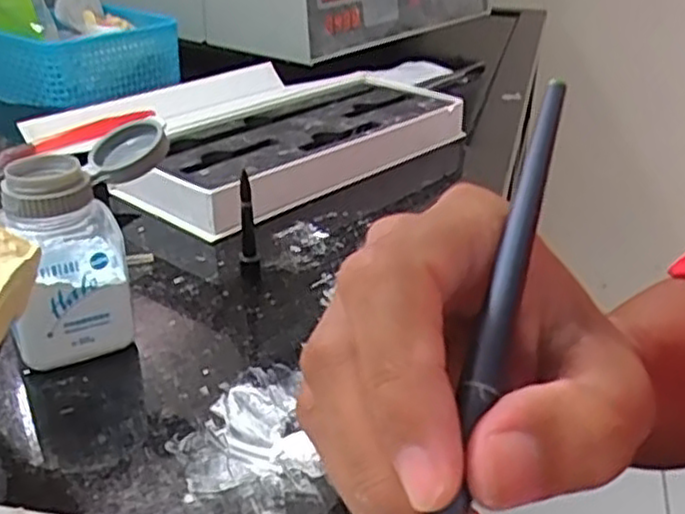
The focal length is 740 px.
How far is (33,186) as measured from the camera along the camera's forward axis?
236 mm

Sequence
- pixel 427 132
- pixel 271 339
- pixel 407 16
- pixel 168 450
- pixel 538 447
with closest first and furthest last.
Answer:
pixel 538 447 → pixel 168 450 → pixel 271 339 → pixel 427 132 → pixel 407 16

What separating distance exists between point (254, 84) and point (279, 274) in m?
0.286

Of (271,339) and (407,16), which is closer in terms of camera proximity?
(271,339)

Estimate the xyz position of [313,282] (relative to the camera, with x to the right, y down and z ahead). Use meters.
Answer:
(-0.012, 0.011, 0.318)

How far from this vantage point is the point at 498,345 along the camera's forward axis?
157 millimetres

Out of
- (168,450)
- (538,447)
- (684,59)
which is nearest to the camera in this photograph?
(538,447)

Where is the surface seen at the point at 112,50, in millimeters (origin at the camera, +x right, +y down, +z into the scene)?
(-177, -159, 564)

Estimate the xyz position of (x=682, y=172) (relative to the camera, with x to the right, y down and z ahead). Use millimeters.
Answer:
(494, -123, 1110)

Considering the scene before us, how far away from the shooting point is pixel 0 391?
0.251 meters

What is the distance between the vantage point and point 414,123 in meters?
0.442

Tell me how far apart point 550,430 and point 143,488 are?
4.92 inches

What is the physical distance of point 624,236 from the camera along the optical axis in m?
1.151

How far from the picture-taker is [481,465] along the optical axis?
0.136 meters

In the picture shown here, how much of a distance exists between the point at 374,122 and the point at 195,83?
156 mm

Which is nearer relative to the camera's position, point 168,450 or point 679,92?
point 168,450

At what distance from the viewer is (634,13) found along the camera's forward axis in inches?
41.42

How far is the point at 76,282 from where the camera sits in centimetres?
24.8

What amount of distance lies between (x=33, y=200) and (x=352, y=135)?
0.226m

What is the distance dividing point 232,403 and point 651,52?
1004mm

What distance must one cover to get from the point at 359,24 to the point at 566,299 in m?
0.544

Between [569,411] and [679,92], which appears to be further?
[679,92]

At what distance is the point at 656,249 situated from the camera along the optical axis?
1156 millimetres
